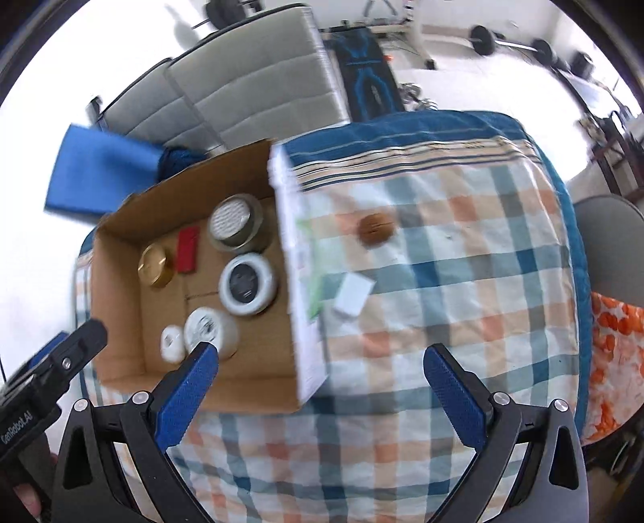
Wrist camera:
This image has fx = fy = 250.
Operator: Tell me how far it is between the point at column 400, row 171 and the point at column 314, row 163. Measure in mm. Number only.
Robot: 112
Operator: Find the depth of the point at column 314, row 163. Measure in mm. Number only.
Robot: 304
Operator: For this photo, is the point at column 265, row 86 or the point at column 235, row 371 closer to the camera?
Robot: point at column 235, row 371
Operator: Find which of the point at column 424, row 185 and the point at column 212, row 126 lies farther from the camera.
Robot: point at column 212, row 126
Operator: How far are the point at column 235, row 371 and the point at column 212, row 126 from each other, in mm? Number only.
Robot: 677
